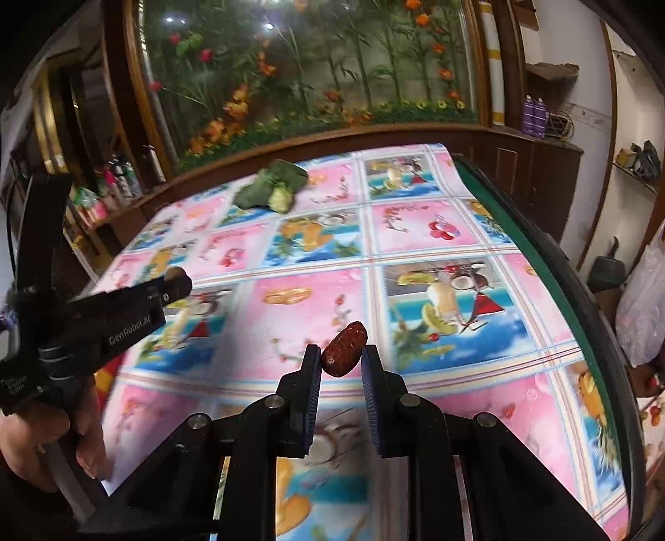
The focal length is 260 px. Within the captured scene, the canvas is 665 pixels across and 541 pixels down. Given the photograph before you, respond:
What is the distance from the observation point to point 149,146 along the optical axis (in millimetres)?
1112

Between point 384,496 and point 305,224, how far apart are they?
1.138 ft

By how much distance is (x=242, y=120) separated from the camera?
1.058 meters

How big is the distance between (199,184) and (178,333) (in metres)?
1.297

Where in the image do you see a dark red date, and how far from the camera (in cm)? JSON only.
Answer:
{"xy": [344, 348], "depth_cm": 12.3}

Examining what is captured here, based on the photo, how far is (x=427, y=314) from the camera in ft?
0.710

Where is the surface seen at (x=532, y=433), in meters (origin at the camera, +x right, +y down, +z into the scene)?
(0.135, 0.102, 0.117)

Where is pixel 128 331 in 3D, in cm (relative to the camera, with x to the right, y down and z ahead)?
(-11.2, 2.4, 10.1)

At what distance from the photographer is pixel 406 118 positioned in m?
1.029

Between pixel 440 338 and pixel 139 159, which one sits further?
pixel 139 159

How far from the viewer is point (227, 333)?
0.784 feet

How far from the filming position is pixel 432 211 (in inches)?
13.65

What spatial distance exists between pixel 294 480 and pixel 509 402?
16.0 cm

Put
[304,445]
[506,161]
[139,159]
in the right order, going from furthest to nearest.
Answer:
[139,159], [506,161], [304,445]

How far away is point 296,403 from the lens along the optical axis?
0.073 meters

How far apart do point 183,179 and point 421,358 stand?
1537mm

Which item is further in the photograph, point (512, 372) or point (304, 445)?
point (512, 372)

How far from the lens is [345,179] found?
1.494 feet
